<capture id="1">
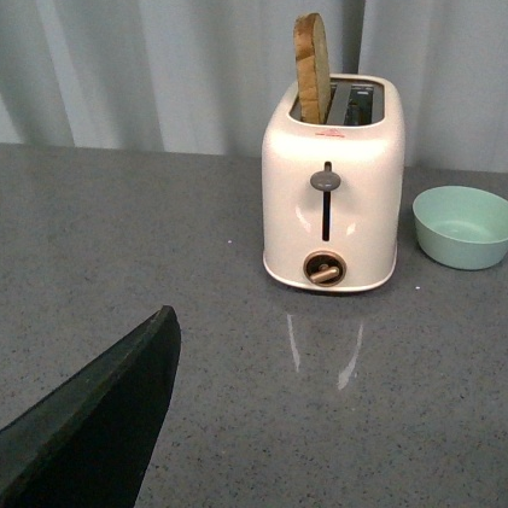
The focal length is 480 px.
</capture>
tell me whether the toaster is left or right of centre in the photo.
right
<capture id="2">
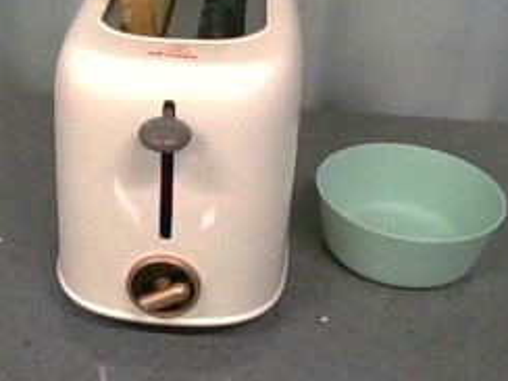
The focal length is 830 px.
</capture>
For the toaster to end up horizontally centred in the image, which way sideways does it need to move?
right
